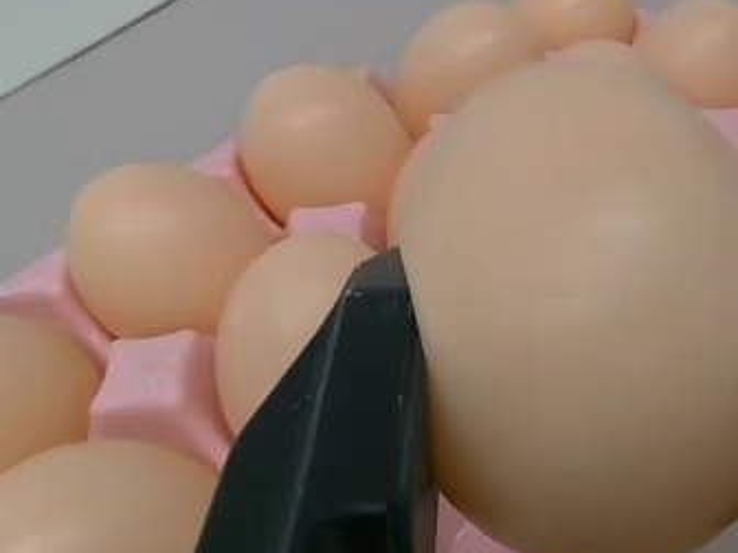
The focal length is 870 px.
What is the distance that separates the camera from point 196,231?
18.3 centimetres

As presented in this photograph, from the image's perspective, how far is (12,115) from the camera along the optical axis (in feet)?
0.94

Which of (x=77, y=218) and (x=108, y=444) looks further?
(x=77, y=218)

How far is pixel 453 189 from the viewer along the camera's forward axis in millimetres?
79

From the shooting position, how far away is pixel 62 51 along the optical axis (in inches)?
12.22

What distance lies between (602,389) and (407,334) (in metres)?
0.02

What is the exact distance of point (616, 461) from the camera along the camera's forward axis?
68mm

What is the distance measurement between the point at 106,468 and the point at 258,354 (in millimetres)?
30

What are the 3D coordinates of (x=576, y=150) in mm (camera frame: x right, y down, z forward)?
(18, -11, 73)

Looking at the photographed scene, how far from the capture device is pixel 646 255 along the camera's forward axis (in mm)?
67

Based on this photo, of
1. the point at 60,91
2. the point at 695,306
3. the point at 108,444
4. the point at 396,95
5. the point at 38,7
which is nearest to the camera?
the point at 695,306

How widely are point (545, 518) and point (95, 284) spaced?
0.13m

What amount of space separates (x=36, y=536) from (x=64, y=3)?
10.02 inches

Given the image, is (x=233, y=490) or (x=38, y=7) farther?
(x=38, y=7)

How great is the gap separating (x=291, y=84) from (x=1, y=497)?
0.11m

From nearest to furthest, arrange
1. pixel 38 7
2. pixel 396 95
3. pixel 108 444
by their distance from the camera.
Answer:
pixel 108 444 < pixel 396 95 < pixel 38 7

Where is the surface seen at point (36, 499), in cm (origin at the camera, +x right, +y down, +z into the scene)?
(-4.8, 3.3, 13.7)

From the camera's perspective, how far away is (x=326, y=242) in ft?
0.54

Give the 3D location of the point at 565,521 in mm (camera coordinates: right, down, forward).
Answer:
(17, 21, 72)

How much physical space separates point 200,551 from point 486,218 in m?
0.04

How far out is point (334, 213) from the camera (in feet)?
0.62

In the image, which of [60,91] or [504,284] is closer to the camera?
[504,284]

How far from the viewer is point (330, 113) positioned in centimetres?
20.3
